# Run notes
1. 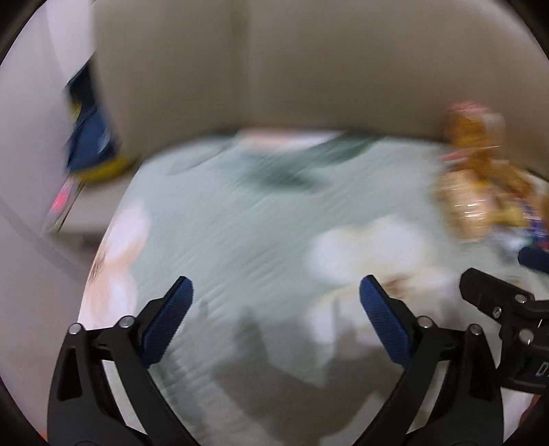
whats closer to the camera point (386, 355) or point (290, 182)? point (386, 355)
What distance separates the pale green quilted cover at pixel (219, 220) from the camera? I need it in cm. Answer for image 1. roughly 20.2 centimeters
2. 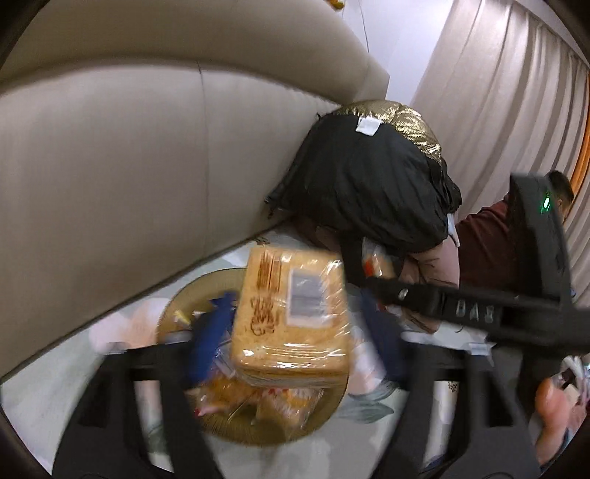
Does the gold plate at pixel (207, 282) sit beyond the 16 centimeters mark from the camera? yes
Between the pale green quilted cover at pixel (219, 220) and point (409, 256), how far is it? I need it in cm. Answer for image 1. roughly 18.3 centimeters
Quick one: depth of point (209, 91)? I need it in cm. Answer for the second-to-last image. roughly 22.2 centimeters
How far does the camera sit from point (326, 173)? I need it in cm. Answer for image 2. roughly 39.5 centimeters
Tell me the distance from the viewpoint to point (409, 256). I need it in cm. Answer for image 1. roughly 16.1 centimeters
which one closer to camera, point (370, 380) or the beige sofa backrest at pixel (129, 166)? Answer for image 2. the beige sofa backrest at pixel (129, 166)
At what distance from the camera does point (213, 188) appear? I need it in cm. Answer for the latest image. roughly 34.0 centimeters
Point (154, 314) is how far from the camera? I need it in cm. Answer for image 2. roughly 29.3 centimeters
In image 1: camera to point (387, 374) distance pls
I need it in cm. roughly 10.9 centimeters
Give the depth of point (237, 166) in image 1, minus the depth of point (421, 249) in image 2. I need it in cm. -13.4 centimeters
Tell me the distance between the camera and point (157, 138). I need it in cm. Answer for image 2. roughly 22.3 centimeters
